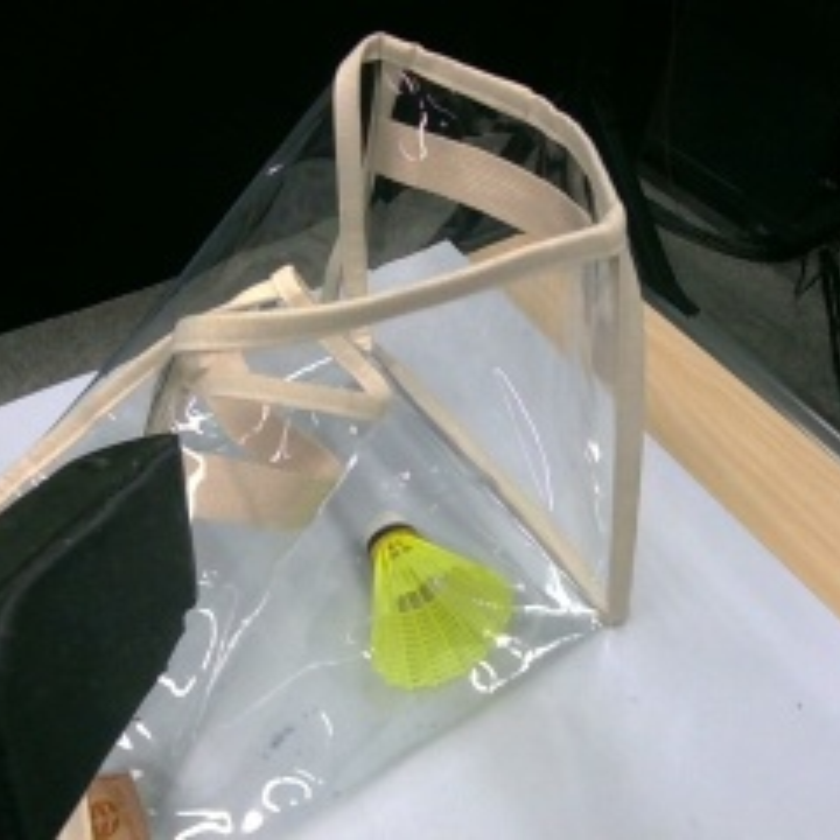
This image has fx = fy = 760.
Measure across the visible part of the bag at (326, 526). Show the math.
Physical size ≈ 27.4 cm
Edge pixels: (123, 770), (610, 188)
Size in pixels = √((610 − 123)² + (770 − 188)²) = 759 px
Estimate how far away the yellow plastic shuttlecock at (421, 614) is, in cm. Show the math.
Physical size ≈ 6.4 cm
Edge pixels: (387, 681), (454, 554)
Size in pixels = √((454 − 387)² + (681 − 554)²) = 144 px
Depth = focal length × physical size / size in pixels = 760 × 6.4 / 144 = 33.8 cm
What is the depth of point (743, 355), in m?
1.43
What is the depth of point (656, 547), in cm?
38.7
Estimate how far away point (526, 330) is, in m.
0.48
